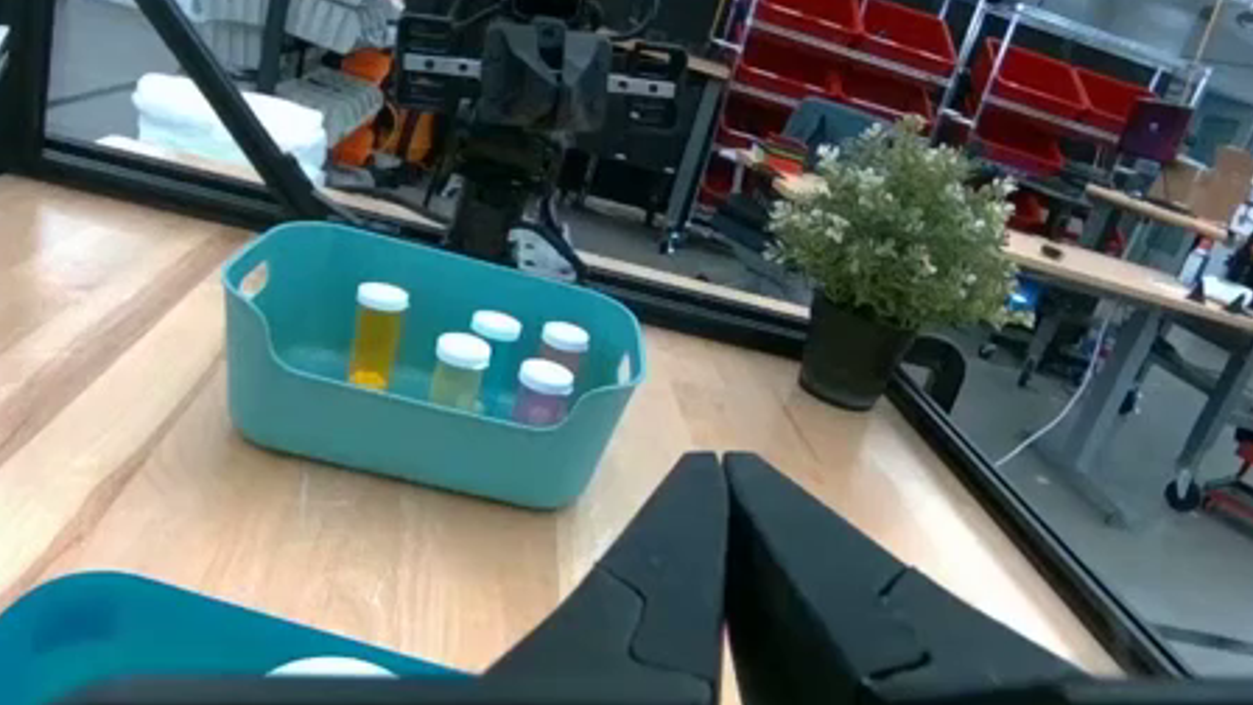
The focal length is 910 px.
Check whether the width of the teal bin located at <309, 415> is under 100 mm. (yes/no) no
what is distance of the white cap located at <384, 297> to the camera 478 mm
